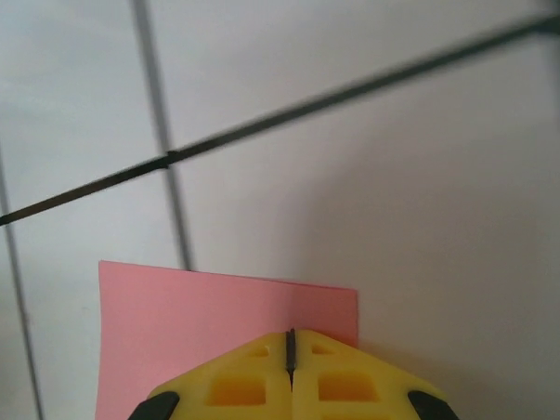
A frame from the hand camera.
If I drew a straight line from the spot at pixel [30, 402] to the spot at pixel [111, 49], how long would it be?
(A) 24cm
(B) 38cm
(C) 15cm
C
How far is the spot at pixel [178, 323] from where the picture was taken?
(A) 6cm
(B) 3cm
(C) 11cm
C
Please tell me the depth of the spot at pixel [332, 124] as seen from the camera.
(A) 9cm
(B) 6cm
A
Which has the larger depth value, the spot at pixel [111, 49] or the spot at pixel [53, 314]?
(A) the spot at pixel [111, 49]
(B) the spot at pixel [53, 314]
B
